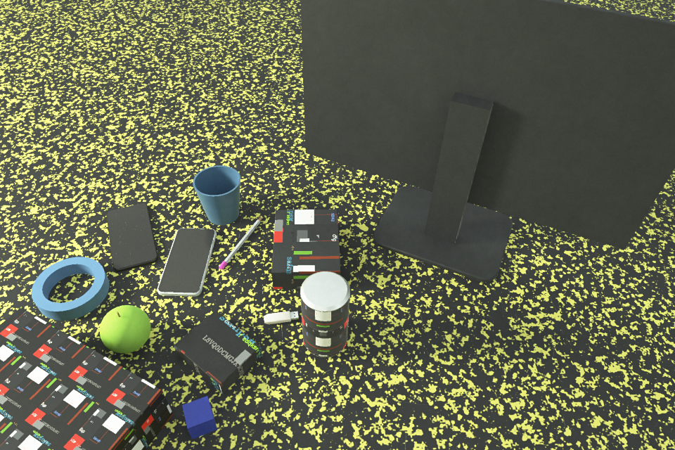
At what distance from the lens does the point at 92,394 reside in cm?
63.4

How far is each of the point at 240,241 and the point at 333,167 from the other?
26.5 cm

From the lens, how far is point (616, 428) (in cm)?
68.8

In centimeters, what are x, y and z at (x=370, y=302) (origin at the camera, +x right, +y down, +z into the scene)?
(5.2, 12.3, 82.2)

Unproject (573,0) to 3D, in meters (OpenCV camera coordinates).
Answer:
(0.750, -0.714, 1.657)

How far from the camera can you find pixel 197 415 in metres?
0.66

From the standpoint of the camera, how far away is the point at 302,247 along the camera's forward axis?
2.768 feet

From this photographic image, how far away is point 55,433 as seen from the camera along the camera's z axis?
1.967 ft

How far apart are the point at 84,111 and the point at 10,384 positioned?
0.72 m

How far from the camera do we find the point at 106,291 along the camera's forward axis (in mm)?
822

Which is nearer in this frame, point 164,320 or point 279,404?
point 279,404

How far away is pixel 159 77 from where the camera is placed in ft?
4.21

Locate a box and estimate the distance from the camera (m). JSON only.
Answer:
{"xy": [219, 351], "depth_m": 0.728}

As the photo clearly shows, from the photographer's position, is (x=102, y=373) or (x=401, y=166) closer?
(x=102, y=373)

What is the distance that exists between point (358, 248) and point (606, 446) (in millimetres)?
458

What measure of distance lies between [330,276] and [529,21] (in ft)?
1.33

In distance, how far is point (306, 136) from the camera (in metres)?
0.92

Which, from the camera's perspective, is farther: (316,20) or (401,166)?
(401,166)
